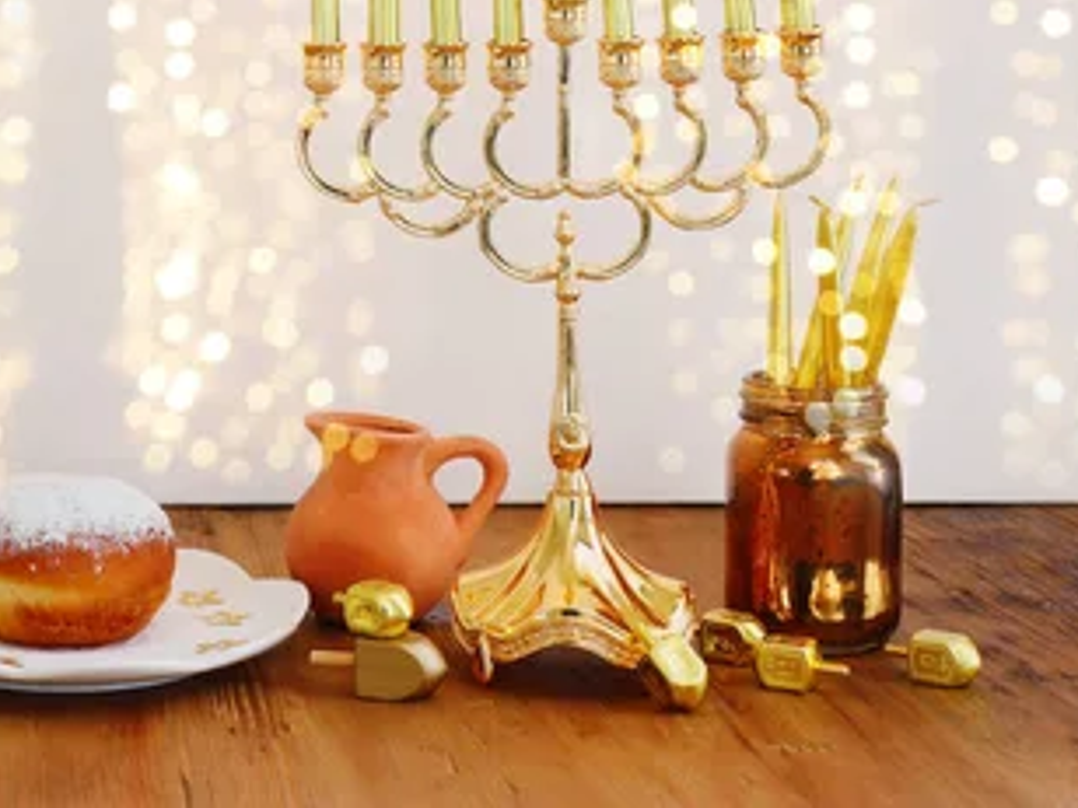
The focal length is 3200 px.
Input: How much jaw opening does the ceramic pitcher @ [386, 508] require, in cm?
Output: roughly 8.5 cm
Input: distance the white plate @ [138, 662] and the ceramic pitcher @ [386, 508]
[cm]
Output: roughly 13.9 cm
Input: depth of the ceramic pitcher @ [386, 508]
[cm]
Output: roughly 123.7 cm
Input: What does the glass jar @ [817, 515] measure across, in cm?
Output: roughly 6.5 cm
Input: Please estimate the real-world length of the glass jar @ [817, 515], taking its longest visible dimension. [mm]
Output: roughly 100 mm
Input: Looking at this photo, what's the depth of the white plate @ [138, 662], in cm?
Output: roughly 114.6 cm
